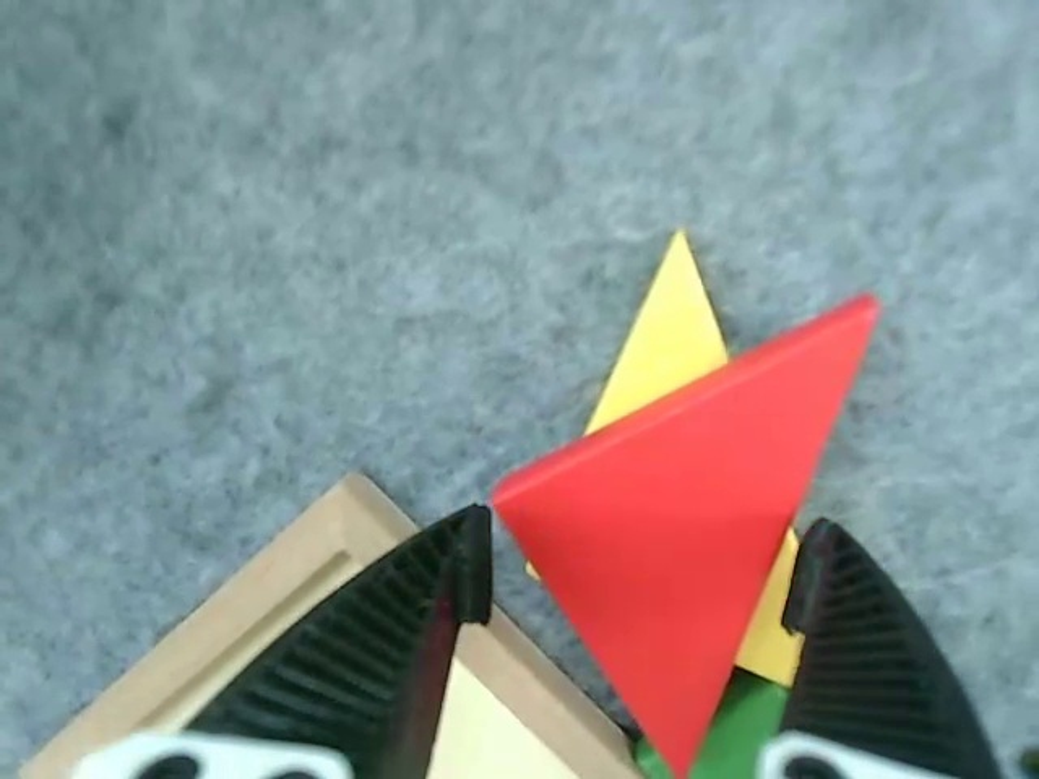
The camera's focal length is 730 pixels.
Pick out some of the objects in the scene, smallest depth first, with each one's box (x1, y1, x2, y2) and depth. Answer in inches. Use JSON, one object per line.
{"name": "yellow triangle block", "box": [586, 232, 802, 686], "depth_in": 4.8}
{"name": "green block", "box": [635, 669, 787, 779], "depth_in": 5.6}
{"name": "wooden tray", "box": [21, 474, 641, 779], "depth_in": 5.9}

